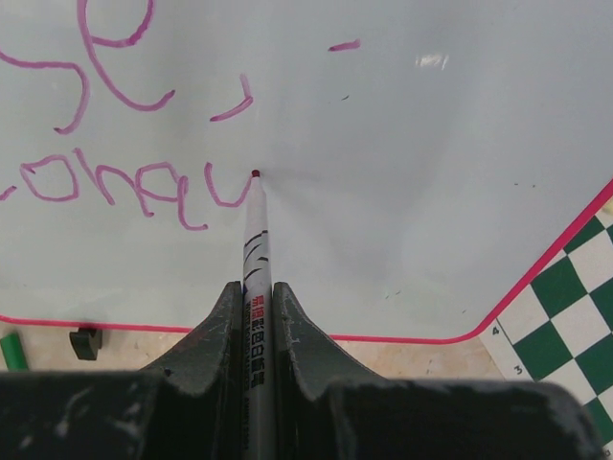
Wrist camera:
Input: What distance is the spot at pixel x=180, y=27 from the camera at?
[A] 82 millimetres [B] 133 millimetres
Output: [B] 133 millimetres
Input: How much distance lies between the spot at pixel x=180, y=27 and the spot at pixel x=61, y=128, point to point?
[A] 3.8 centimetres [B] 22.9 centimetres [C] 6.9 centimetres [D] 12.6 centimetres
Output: [C] 6.9 centimetres
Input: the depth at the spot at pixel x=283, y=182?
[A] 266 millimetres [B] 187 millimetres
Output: [B] 187 millimetres
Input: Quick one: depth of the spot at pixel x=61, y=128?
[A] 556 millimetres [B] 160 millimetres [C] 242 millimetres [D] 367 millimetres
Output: [B] 160 millimetres
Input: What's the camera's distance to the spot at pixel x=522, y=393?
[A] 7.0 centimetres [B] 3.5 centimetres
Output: [B] 3.5 centimetres
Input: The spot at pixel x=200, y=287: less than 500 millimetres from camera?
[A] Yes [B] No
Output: [A] Yes
